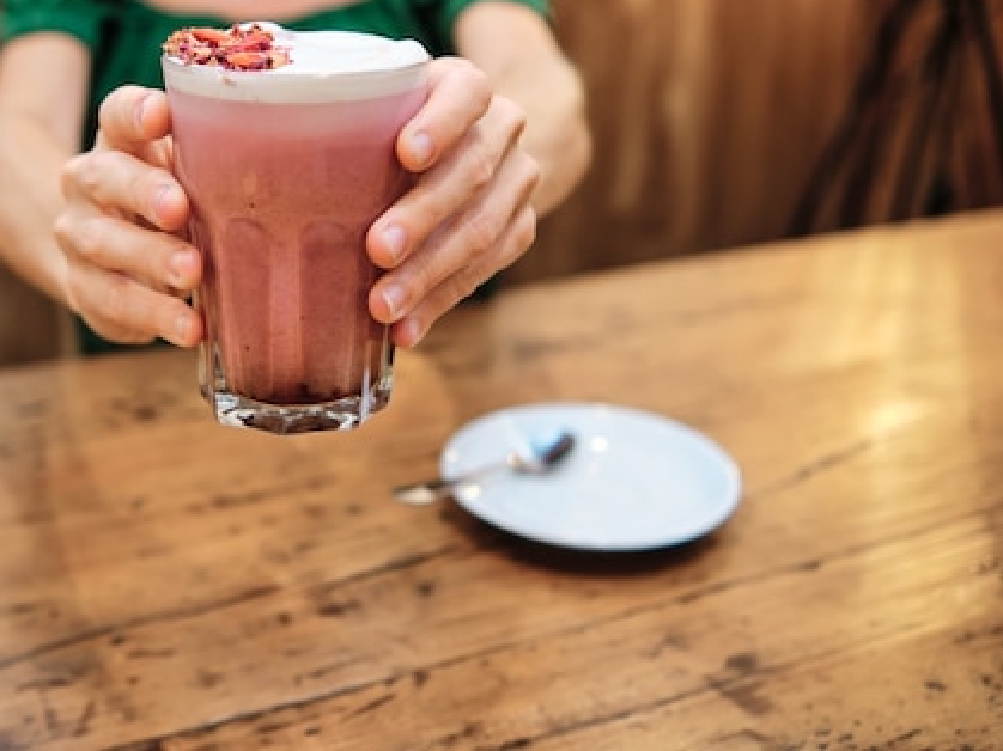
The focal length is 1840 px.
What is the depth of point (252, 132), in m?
0.736
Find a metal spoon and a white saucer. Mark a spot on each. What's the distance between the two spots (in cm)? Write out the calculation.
Metal spoon: at (511, 462), depth ~ 92.4 cm
White saucer: at (597, 477), depth ~ 92.3 cm
Gap across the image ~ 4.4 cm
Depth gap = 92.4 - 92.3 = 0.1 cm
Distance = sqrt(gap across the image**2 + depth gap**2) = sqrt(4.4**2 + 0.1**2) = 4.4 cm
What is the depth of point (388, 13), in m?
1.261
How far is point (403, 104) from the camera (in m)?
0.748
